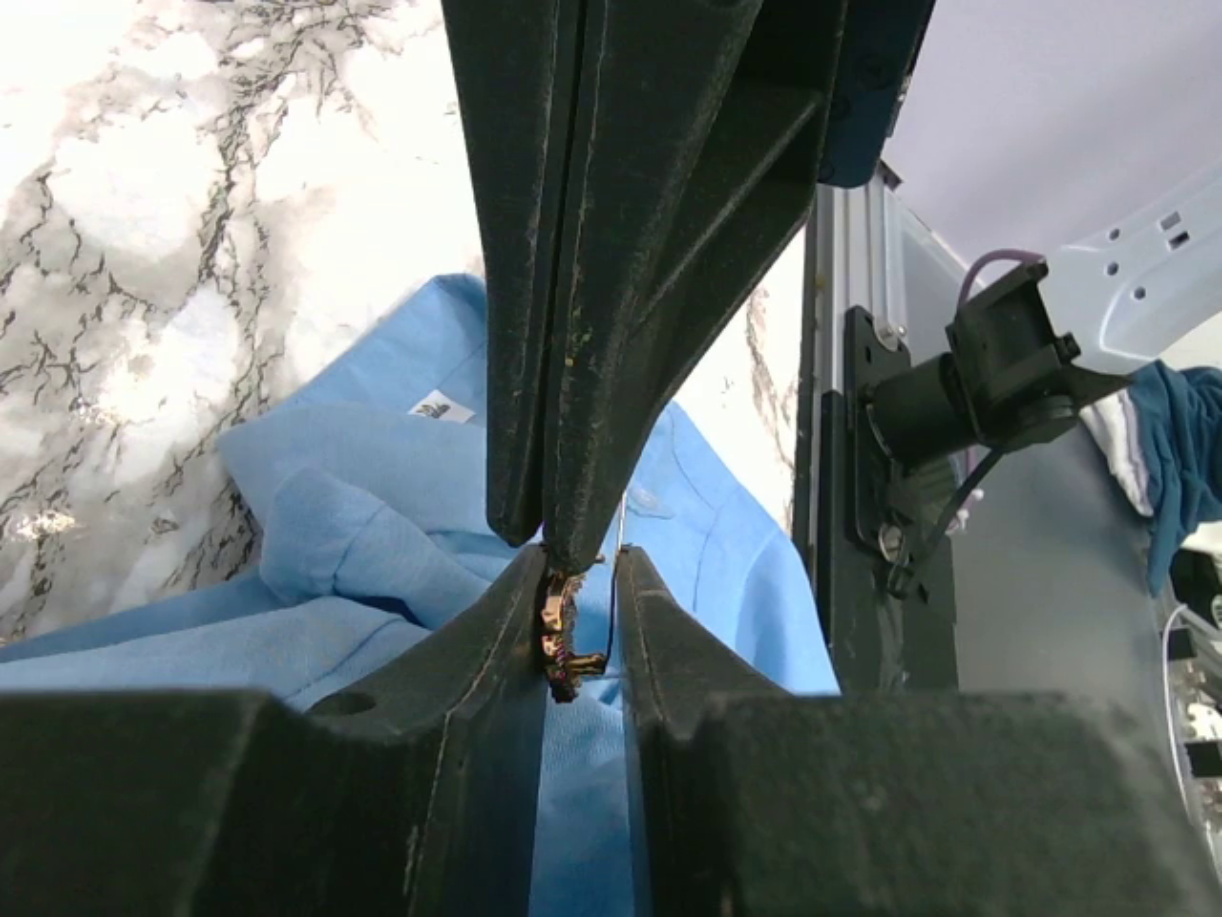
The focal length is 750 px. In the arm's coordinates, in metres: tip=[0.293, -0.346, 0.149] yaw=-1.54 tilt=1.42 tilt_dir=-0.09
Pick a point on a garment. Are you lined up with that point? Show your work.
Garment: at (337, 606)
Where the gripper would land if it went straight down: (354, 679)
Offset right in the picture ≈ -0.035 m
Offset up in the picture ≈ -0.008 m (as if seen from straight overhead; perspective puts the point's pixel above the landing spot)
Picture right, in the arm's axes = (cos(yaw), sin(yaw)) = (cos(-1.54), sin(-1.54)) = (0.031, -1.000)
Picture up, in the arm's axes = (-sin(yaw), cos(yaw)) = (1.000, 0.031)
Move = offset right × picture right + offset up × picture up = -0.035 × (0.031, -1.000) + (-0.008) × (1.000, 0.031) = (-0.009, 0.035) m
Goal = tip + move = (0.293, -0.346) + (-0.009, 0.035) = (0.284, -0.311) m
Length of the move = √((-0.009)² + 0.035²) = 0.036 m
Lined up (within 0.02 m)? 0.036 ≥ 0.02, so no
